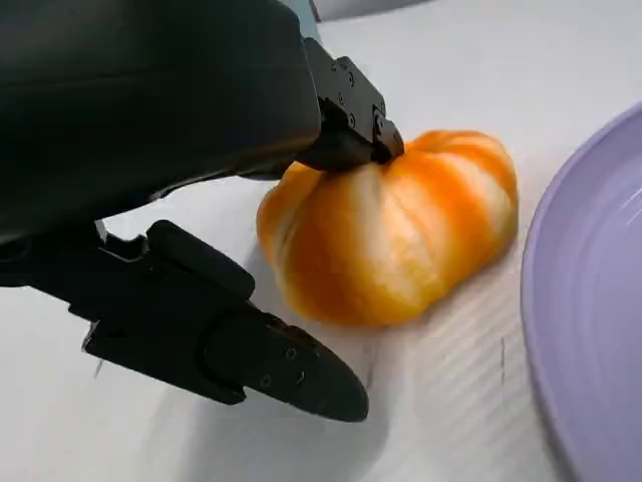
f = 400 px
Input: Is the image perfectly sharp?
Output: No, the image looks somewhat soft and blurry.
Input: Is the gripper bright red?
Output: No, the gripper is black.
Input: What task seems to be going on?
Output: Grasping a soft-looking orange item
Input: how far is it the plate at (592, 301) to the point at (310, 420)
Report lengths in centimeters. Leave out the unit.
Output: 10.4
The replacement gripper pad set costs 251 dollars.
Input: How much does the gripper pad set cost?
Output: 251 dollars
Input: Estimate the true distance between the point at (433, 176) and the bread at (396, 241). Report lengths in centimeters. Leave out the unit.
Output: 2.7
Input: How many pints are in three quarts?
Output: There are six pints in three quarts.
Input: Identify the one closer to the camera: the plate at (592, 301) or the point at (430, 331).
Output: plate at (592, 301)
